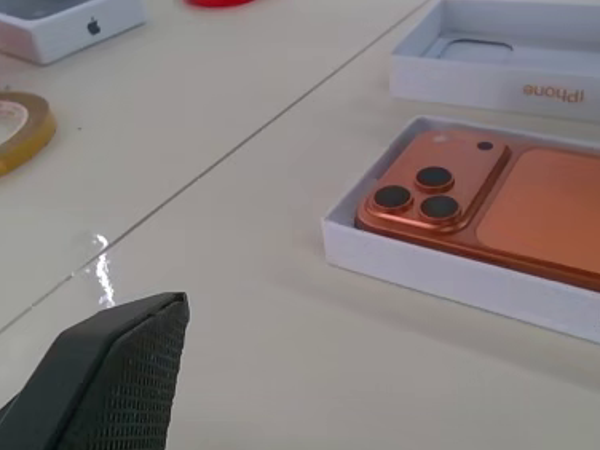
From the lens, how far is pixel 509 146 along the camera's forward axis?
26.2 centimetres

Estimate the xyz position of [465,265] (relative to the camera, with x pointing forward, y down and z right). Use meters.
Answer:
(0.209, 0.014, 0.056)

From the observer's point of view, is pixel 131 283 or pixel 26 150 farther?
pixel 26 150

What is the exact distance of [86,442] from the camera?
2.61 inches

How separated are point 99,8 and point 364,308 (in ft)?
1.196

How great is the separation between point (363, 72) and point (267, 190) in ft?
0.432

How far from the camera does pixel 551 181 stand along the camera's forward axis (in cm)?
23.7

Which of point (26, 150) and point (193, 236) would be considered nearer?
point (193, 236)

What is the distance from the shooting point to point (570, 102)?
1.020 ft

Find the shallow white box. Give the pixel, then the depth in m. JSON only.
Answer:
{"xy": [468, 264], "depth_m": 0.208}

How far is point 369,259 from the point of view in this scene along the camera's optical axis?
0.233 m

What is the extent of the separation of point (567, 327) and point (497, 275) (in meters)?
0.029

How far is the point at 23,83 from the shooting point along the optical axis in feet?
1.469

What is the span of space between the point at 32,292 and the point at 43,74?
0.248 metres

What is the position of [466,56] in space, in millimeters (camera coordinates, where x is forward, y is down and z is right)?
(383, -102, 101)

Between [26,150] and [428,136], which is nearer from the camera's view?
[428,136]

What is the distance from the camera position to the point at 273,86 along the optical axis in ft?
1.276

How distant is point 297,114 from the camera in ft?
1.166
